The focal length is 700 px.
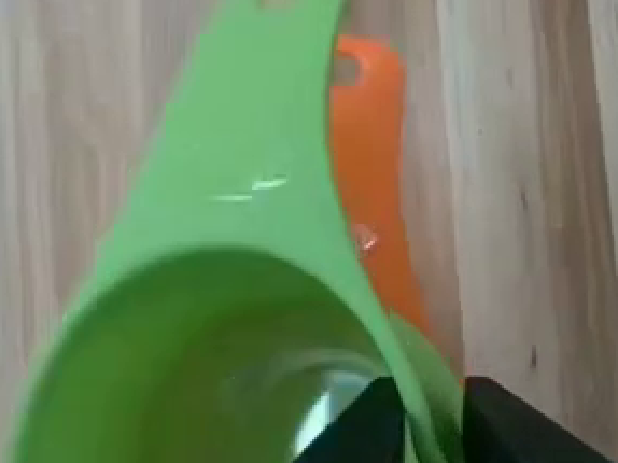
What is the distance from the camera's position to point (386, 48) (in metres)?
0.207

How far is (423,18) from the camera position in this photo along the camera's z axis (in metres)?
0.209

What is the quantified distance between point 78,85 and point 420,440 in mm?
166

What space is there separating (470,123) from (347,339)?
0.094 meters

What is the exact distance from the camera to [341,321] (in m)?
0.127

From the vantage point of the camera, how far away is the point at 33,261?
20.8cm

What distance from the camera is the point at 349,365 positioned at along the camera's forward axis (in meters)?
0.137

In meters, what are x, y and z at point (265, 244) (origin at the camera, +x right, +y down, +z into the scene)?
(-0.007, 0.002, 0.114)

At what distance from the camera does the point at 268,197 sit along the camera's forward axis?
0.386 ft

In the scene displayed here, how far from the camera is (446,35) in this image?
0.207 meters

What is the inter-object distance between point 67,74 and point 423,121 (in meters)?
0.106

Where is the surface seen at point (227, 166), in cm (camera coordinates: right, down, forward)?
(-1.4, -1.1, 12.4)

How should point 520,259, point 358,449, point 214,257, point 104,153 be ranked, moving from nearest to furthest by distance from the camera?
point 358,449 → point 214,257 → point 520,259 → point 104,153

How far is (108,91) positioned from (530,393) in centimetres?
15.0

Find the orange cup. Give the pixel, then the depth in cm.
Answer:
(377, 199), 19.5 cm

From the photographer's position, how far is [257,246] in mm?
114

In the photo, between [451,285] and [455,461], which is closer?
[455,461]

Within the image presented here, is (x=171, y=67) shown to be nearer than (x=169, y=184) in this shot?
No
